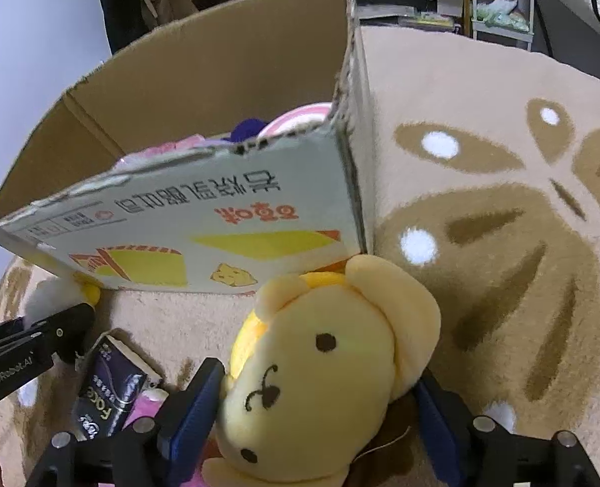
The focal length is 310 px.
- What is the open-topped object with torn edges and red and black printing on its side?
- A cardboard box
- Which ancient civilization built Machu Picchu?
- The Inca
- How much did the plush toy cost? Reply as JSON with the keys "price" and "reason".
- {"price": null, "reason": "The photo doesn't show what the plush toy cost."}
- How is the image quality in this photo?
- The picture is fairly well lit but a little soft and grainy.
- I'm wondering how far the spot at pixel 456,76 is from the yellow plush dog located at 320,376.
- 0.298 m
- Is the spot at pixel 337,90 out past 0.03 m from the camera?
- yes
